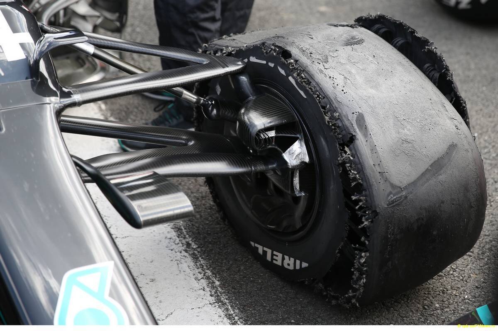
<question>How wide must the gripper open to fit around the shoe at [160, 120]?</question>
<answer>About 0.13 m.</answer>
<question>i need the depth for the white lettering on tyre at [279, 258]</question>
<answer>I'd estimate 1.94 m.</answer>
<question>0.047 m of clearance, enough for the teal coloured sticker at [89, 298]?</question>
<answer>nope</answer>
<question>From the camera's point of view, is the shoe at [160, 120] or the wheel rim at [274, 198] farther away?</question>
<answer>The shoe is more distant.</answer>
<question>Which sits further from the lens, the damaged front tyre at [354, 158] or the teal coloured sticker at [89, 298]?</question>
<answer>The damaged front tyre is further away.</answer>
